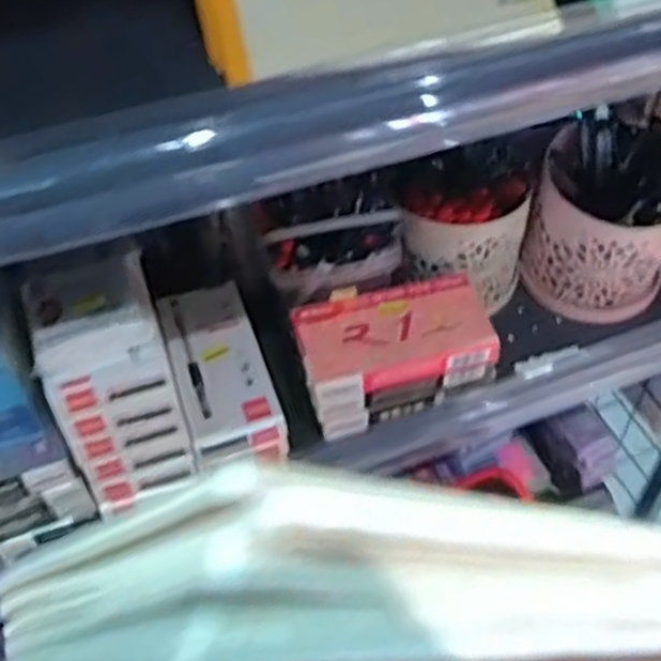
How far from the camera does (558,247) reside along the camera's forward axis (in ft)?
2.345

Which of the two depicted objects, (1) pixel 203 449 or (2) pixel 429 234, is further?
(2) pixel 429 234

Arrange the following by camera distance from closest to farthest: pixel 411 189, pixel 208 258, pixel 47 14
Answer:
pixel 47 14
pixel 411 189
pixel 208 258

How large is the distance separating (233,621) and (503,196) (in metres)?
0.586

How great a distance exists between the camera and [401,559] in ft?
0.543

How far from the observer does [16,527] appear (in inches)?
23.73

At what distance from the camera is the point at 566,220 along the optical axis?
2.272ft

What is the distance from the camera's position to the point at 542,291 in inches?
29.90

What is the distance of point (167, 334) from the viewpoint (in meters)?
0.662

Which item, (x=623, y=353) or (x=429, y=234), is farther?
(x=623, y=353)

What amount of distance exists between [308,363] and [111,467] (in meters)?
0.164

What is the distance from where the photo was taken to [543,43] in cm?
43.2

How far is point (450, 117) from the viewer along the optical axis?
1.406 feet

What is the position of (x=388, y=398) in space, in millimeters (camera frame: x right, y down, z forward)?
(48, 56, 664)

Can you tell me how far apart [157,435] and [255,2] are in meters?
0.303

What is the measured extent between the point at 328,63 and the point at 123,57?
192 mm

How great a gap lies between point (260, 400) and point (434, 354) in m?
0.140

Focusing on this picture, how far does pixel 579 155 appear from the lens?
725mm

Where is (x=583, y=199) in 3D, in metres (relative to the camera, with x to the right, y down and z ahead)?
(0.229, -0.119, 0.728)

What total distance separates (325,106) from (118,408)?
245 millimetres

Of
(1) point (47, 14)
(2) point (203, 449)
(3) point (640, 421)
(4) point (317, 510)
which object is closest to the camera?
(4) point (317, 510)

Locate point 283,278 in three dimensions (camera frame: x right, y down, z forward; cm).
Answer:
(-3.7, -4.1, 64.3)
